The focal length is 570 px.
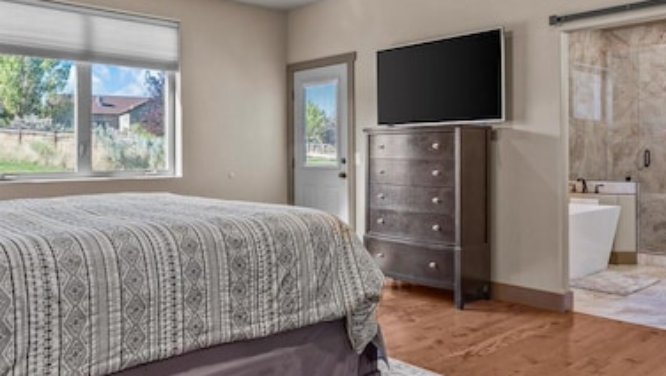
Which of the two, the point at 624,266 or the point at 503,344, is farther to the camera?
the point at 624,266

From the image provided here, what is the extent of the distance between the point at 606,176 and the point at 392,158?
3.18 m

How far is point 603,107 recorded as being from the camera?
258 inches

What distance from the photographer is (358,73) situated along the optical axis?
17.6ft

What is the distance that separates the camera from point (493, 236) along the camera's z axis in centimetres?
455

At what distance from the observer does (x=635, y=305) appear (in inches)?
176

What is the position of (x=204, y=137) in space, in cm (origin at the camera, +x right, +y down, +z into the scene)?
(-124, -48, 531)

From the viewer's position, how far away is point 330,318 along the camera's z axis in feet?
7.62

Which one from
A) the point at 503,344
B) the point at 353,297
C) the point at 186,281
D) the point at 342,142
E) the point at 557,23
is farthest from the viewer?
the point at 342,142

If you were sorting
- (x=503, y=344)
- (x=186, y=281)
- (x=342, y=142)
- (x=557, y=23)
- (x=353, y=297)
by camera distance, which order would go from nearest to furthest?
(x=186, y=281) < (x=353, y=297) < (x=503, y=344) < (x=557, y=23) < (x=342, y=142)

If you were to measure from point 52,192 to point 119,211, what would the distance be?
2.36 metres

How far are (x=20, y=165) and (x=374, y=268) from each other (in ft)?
10.4

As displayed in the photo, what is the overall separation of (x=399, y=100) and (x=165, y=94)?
2.14 meters

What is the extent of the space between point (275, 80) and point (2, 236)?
4.44m

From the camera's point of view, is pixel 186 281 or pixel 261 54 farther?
pixel 261 54

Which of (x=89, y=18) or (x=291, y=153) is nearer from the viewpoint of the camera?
(x=89, y=18)

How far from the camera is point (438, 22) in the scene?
4752mm

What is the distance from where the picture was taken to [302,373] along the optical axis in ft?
7.43

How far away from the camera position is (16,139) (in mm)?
4185

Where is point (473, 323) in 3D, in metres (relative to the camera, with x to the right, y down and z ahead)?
(0.90, 0.87, 3.90)

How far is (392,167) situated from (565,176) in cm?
124

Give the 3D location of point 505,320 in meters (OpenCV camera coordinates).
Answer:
(1.13, 0.87, 4.00)

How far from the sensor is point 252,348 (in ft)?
6.94
